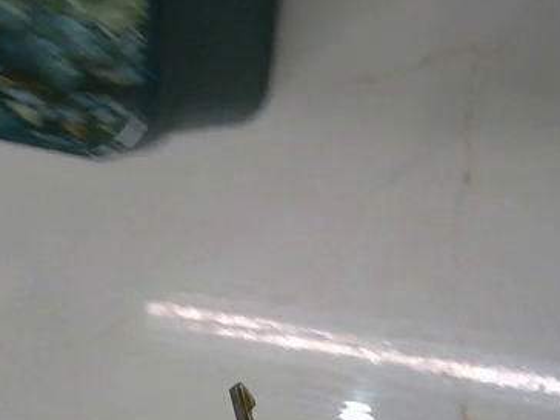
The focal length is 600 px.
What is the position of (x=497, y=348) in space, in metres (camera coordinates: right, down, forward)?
(0.066, 0.042, 0.179)

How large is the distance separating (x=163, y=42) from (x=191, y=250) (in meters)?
0.099

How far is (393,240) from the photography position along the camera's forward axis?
182 mm

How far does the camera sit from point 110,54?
0.117m

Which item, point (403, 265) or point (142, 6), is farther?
point (403, 265)

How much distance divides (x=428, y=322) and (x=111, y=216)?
0.370 feet

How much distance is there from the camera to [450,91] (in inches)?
6.68

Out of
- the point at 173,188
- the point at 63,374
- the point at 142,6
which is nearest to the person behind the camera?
the point at 142,6

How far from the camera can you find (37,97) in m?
0.123

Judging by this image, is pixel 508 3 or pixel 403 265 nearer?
pixel 508 3

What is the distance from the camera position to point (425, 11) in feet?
0.551

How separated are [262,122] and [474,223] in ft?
0.230

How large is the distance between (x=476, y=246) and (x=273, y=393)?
85 mm

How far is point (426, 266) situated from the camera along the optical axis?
181 millimetres

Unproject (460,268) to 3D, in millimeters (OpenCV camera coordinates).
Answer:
(54, 17, 178)

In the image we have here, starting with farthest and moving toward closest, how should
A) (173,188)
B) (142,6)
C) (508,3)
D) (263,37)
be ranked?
(173,188) → (263,37) → (508,3) → (142,6)

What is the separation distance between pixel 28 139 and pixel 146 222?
8.4cm

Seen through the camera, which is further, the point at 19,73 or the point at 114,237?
the point at 114,237

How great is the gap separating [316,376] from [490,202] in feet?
0.261

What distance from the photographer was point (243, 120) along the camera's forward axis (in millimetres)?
190

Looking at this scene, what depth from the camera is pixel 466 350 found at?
0.182 metres

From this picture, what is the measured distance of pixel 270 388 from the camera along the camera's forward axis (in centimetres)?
20.5

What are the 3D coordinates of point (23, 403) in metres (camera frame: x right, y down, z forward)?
(-0.106, 0.080, 0.242)
